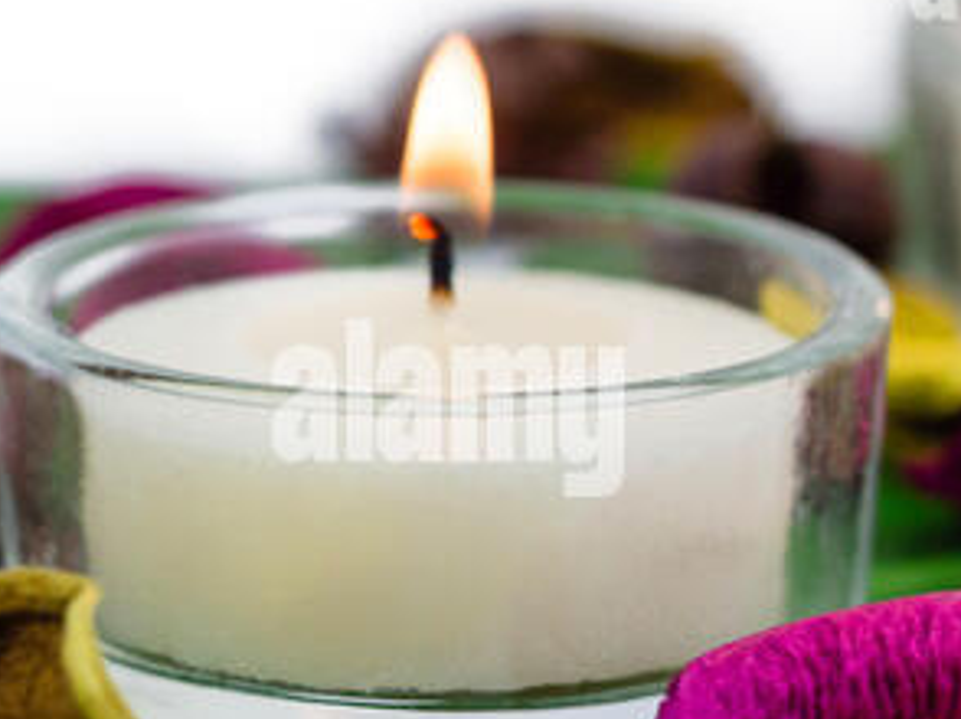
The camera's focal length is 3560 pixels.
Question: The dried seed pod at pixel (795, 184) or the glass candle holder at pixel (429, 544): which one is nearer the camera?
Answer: glass candle holder

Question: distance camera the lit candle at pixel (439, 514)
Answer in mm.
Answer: 180

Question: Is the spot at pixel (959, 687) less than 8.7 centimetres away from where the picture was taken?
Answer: no

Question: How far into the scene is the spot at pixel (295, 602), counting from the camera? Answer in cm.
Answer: 18.3

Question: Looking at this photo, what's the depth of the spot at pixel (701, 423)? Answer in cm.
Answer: 18.4

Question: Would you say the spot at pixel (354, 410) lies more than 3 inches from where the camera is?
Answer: yes

